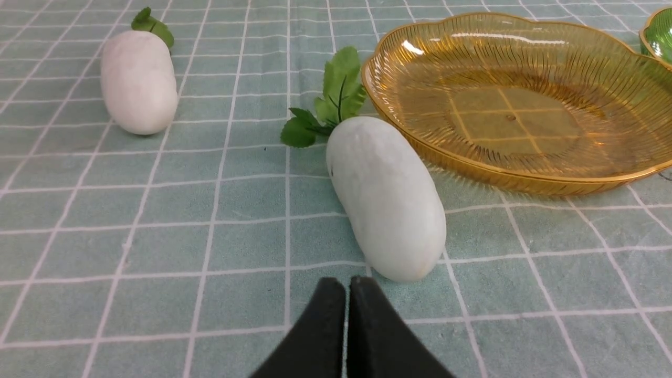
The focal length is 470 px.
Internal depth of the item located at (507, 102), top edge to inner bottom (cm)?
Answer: ~3.2 cm.
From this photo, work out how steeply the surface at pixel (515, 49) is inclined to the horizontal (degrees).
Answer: ~44°.
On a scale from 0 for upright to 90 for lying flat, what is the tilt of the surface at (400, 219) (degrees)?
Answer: ~56°.
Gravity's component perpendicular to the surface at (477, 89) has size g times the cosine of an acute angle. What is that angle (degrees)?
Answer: ~2°.
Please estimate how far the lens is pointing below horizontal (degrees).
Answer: ~41°.
